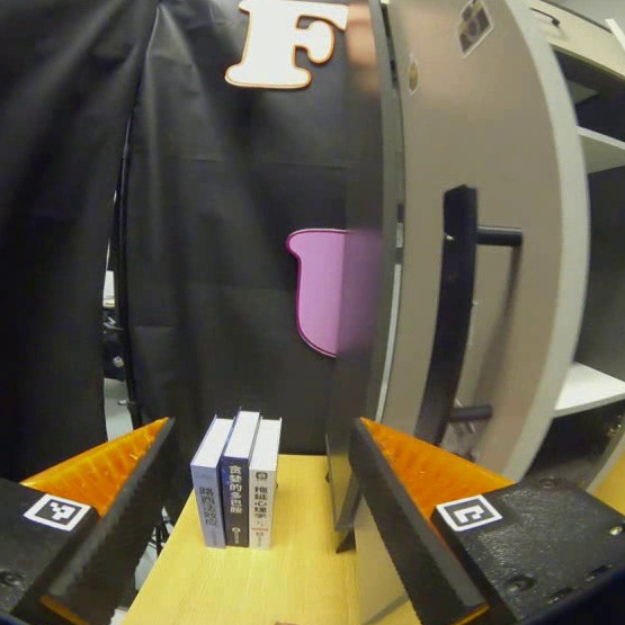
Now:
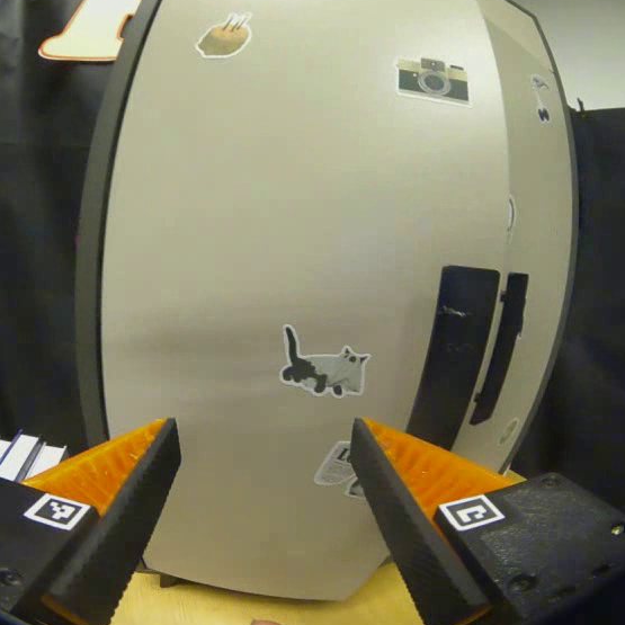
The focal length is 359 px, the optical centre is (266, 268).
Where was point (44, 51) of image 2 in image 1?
[230, 77]
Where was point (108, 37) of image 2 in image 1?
[286, 66]
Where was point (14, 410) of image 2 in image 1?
[209, 397]
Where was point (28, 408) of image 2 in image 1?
[225, 394]
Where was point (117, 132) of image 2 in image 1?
[402, 159]
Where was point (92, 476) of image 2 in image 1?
on the gripper
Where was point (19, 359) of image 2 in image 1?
[224, 349]
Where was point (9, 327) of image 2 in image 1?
[218, 320]
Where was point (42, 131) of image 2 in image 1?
[242, 150]
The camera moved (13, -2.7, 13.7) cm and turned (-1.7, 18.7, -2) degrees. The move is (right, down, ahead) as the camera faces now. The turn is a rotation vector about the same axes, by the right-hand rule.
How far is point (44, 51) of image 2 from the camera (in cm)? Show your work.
Same point in image 1: (230, 77)
Lens distortion: too large to triangulate
Depth: about 43.4 cm
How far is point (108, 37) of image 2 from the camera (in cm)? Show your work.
Same point in image 1: (286, 66)
Lens distortion: too large to triangulate
Depth: about 47.0 cm
